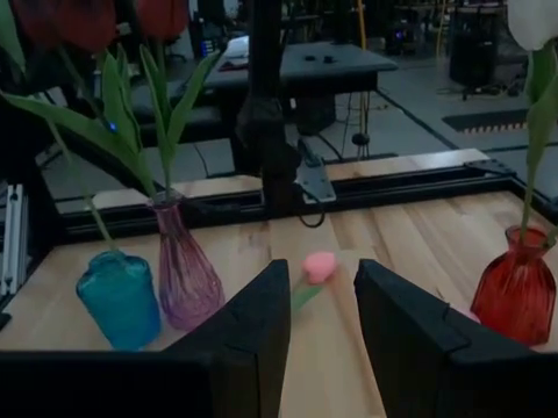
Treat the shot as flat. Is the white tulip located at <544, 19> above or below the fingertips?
The white tulip located at <544, 19> appears above the fingertips in the shot.
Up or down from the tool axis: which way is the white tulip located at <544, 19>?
The gripper should go up.
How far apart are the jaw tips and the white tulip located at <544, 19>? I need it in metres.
I estimate 0.171 metres.
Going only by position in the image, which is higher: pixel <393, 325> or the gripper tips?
In the image, the gripper tips appear higher than pixel <393, 325>.
